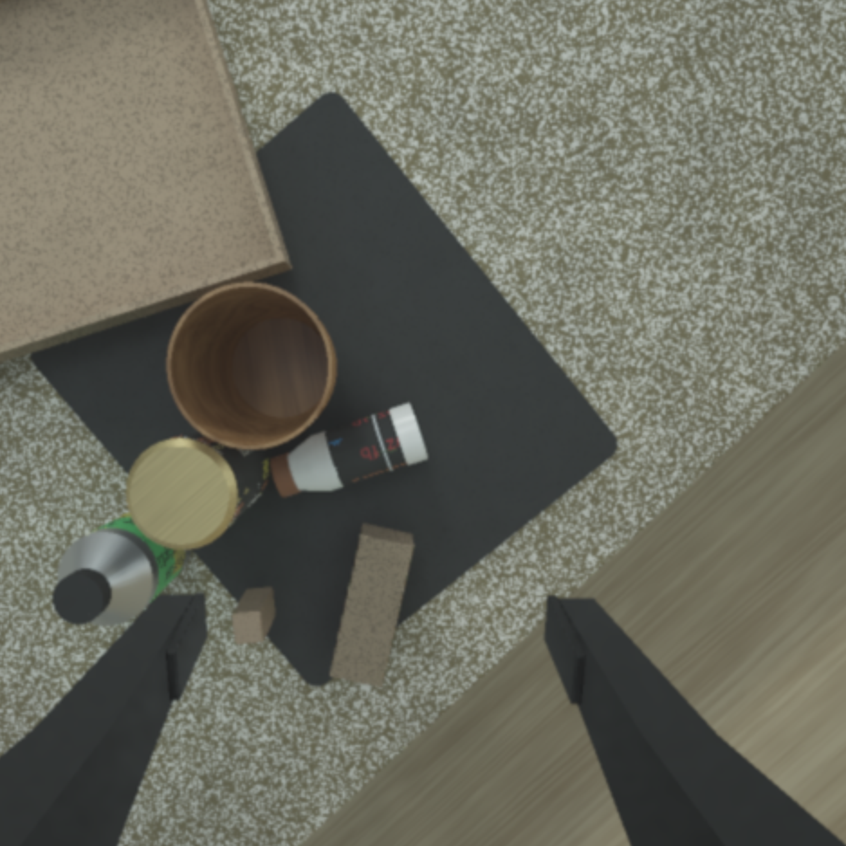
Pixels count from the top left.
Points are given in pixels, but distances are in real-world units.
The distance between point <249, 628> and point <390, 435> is 6.5 inches.
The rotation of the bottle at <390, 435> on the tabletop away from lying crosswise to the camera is 18°.
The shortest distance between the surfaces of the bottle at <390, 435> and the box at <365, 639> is 1.3 inches.
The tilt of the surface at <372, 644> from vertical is 90°.
